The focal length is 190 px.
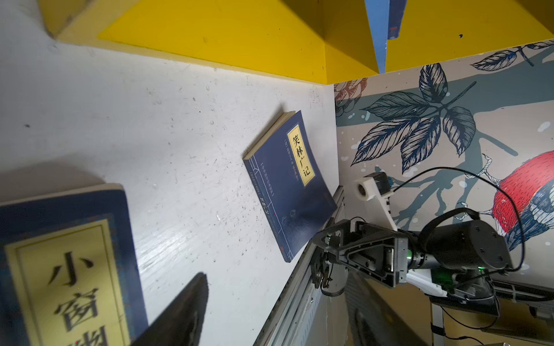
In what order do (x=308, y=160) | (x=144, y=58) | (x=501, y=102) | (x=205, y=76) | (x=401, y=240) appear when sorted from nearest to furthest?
1. (x=144, y=58)
2. (x=205, y=76)
3. (x=401, y=240)
4. (x=308, y=160)
5. (x=501, y=102)

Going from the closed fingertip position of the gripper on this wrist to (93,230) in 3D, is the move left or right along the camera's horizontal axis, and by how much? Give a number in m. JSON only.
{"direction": "left", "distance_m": 0.085}

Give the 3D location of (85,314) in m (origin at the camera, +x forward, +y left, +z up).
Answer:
(0.091, 0.089, -0.064)

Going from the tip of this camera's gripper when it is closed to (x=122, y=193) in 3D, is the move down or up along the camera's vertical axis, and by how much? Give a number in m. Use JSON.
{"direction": "up", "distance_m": 0.039}

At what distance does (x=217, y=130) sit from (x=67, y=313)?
143 mm

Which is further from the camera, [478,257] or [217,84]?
[478,257]

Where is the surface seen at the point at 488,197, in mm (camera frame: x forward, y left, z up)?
(558, -609, -79)

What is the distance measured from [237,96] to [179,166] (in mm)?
100

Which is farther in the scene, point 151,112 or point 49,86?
point 151,112

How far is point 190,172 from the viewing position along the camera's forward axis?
16.1 centimetres

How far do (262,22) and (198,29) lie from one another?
0.367 ft

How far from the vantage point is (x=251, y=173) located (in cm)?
22.8

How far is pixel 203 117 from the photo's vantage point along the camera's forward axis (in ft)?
0.57

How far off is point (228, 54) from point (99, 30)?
4.28 inches

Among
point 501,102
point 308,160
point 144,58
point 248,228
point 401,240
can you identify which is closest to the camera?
point 144,58

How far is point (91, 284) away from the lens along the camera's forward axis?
9.3cm

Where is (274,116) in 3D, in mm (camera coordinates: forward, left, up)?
(286, 3, 71)

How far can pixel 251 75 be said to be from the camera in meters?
0.24

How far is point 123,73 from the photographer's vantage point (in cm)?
12.0

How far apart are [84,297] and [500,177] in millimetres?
833

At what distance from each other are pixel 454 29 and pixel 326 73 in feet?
0.82

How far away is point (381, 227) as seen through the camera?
29.9 centimetres

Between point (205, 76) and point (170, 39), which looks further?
point (205, 76)

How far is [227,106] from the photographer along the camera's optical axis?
20.0 cm

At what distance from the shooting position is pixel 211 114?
0.18 metres

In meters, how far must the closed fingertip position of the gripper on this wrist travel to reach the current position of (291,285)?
0.29

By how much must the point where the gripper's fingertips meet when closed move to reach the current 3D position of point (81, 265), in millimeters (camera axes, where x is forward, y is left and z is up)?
(-4, 89, 9)
